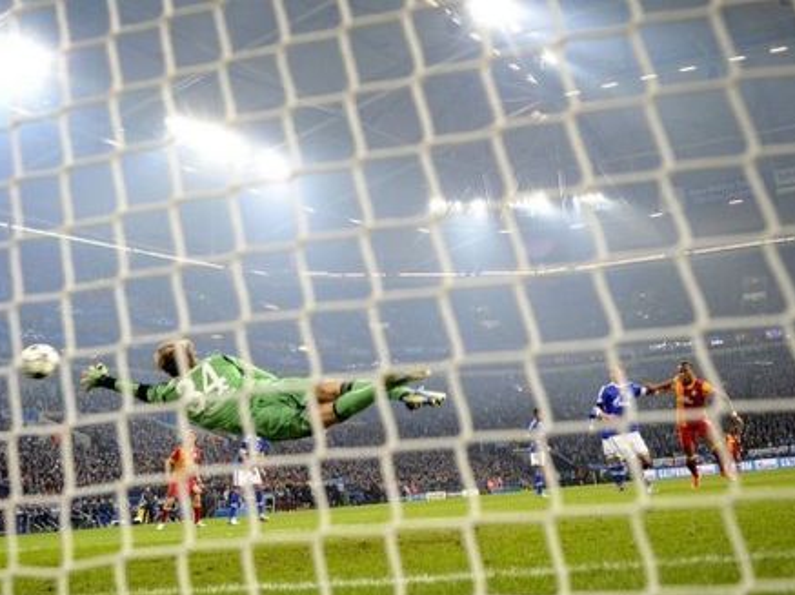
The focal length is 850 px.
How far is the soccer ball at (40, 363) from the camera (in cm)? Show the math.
Edge pixels: (19, 361), (60, 361)
Physical span ≈ 20.9 cm
Apparent span = 60 − 19 = 41 px
Distance = focal length × physical span ÷ apparent span = 850 × 20.9 ÷ 41 = 433.3 cm
